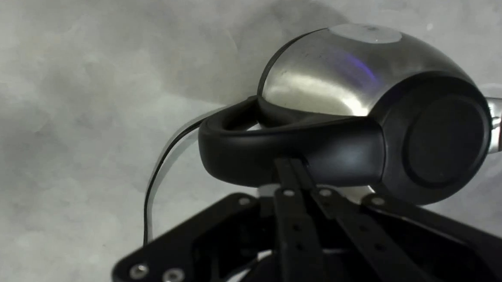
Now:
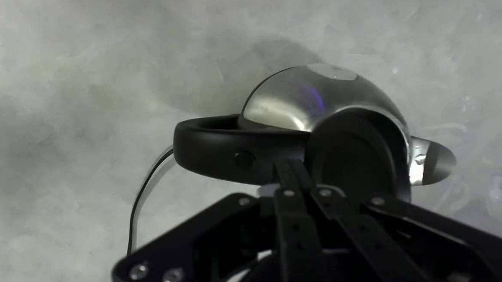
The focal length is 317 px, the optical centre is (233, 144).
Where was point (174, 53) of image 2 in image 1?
[178, 21]
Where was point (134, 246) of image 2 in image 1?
[151, 237]
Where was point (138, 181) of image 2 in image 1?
[149, 167]
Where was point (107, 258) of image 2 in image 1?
[123, 249]
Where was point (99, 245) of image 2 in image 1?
[112, 237]
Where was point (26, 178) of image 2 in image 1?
[25, 171]
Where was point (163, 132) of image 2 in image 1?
[173, 112]
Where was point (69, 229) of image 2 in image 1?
[79, 222]
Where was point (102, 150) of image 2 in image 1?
[106, 136]
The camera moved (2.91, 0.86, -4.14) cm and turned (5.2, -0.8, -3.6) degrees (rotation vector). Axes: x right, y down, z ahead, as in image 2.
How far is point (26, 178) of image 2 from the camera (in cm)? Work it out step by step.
Match in image 1: (25, 171)
Lens distortion: small
With the camera's turn undone = (25, 171) rotated by (-5.2, 0.8, 3.6) degrees = (27, 187)
Shift in y = 187 - 178 = 9 px, too small to triangulate
Depth ≈ 47.0 cm
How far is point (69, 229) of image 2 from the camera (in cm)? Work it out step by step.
Match in image 1: (79, 222)
Lens distortion: small
With the camera's turn undone = (79, 222) rotated by (-5.2, 0.8, 3.6) degrees = (75, 243)
Shift in y = 243 - 229 = 14 px
Pixels from centre = 243 - 144 = 99 px
Depth = (focal length × move down - pixels from centre × move ahead) / shift = (317 × 0.86 - 99 × (-4.14)) / 14 = (272.62 - (-409.86)) / 14 = 682.48 / 14 = 48.7 cm
